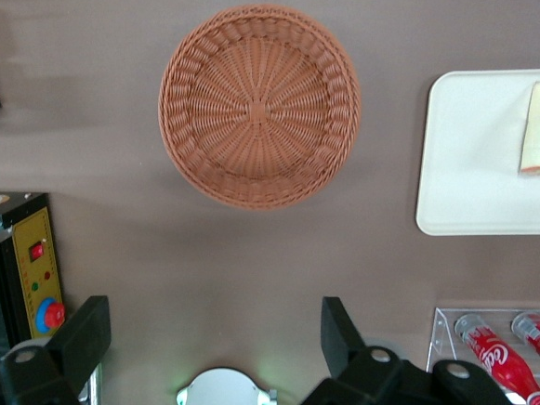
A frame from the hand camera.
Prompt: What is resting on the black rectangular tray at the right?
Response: The tray is white; a pale wedge-shaped item rests on it.

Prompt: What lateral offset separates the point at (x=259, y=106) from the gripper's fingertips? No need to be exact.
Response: Right: 4 centimeters

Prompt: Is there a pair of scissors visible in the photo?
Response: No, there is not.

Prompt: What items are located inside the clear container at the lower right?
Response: Bottles with red labels.

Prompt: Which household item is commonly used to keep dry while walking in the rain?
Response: An umbrella.

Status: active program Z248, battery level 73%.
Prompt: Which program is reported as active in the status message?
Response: The active program is Z248.

